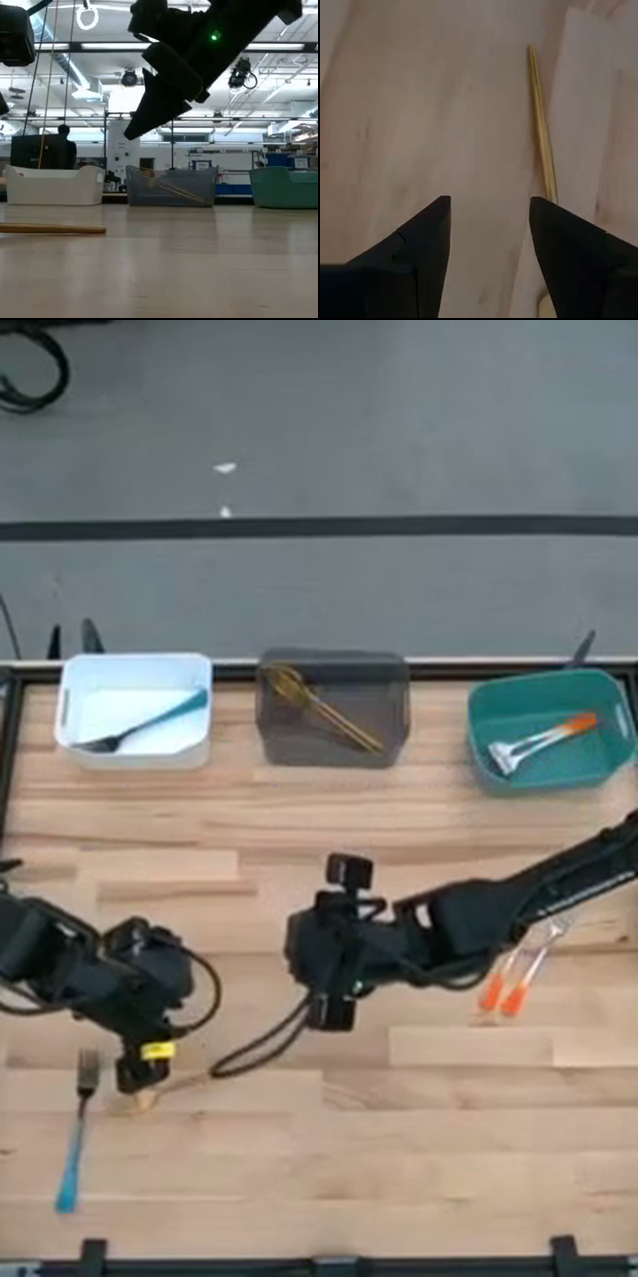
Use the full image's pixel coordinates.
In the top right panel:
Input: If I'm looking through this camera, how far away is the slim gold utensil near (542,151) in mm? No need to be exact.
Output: 190 mm
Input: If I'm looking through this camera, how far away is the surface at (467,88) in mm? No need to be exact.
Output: 186 mm
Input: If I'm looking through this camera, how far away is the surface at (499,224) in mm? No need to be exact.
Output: 180 mm
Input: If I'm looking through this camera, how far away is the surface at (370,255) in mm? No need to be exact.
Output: 60 mm
